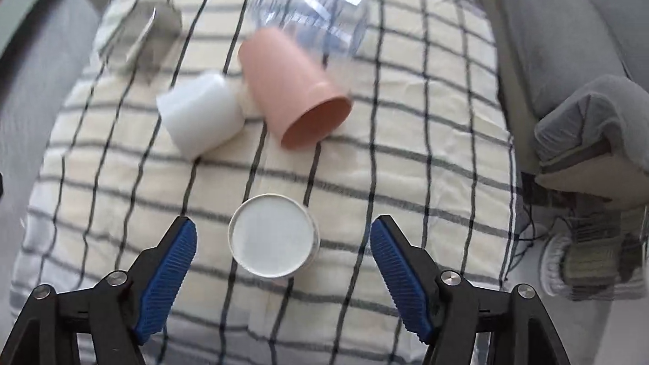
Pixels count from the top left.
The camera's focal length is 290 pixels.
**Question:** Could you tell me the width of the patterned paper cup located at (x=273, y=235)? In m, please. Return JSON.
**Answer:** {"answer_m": 0.05}

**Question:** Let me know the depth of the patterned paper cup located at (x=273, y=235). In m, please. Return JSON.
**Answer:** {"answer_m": 0.16}

